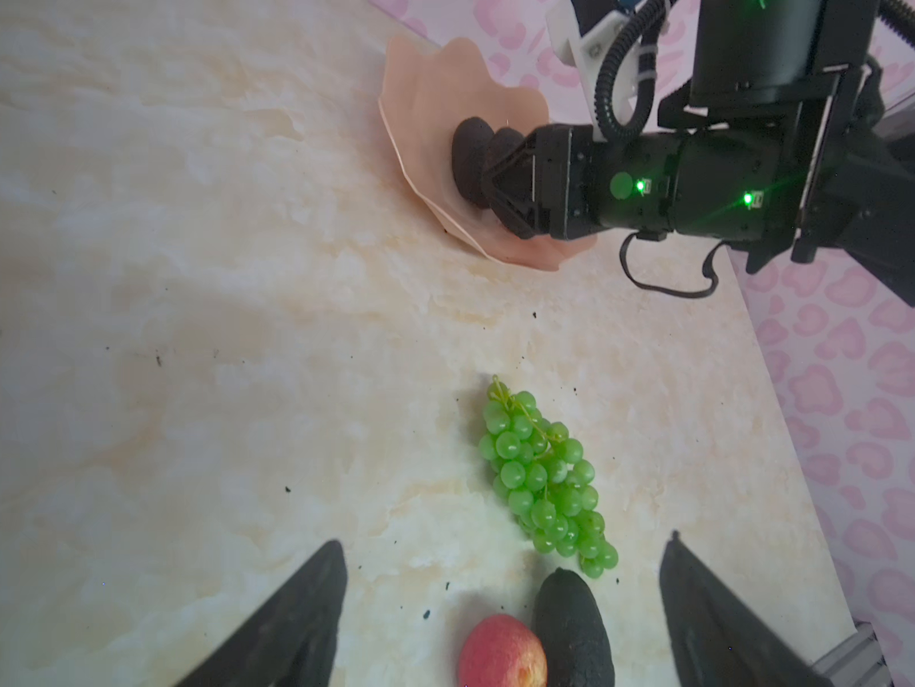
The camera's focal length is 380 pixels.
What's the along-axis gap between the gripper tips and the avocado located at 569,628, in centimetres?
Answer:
9.1 cm
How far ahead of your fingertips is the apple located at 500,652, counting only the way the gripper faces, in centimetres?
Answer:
6.8 cm
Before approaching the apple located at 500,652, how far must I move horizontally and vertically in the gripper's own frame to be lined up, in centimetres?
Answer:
right: 0.2 cm, down: 17.3 cm
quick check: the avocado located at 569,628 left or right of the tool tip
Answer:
right
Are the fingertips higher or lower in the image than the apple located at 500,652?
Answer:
higher
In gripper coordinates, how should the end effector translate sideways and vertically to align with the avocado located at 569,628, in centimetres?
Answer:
right: 4.9 cm, down: 19.2 cm
